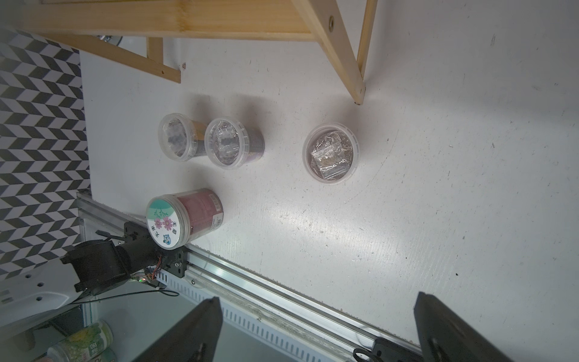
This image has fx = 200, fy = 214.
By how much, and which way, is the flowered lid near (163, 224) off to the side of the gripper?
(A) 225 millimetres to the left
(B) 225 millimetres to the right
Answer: (A)
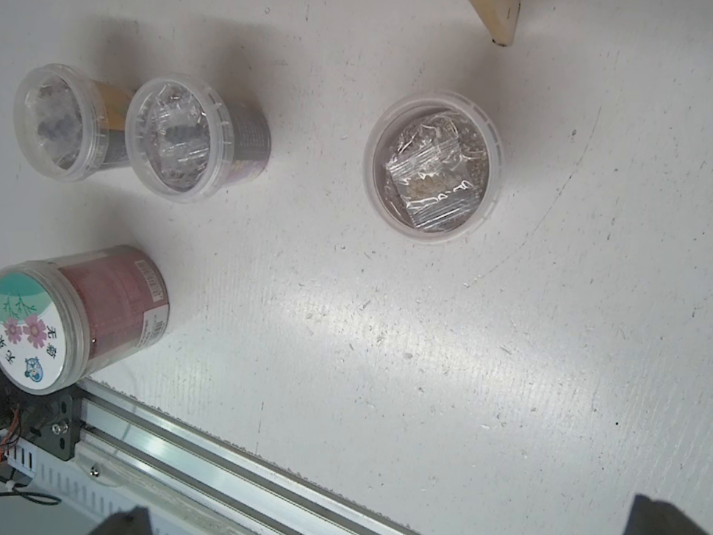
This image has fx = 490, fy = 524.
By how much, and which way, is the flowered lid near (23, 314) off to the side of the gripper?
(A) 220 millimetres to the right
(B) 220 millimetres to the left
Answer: (B)
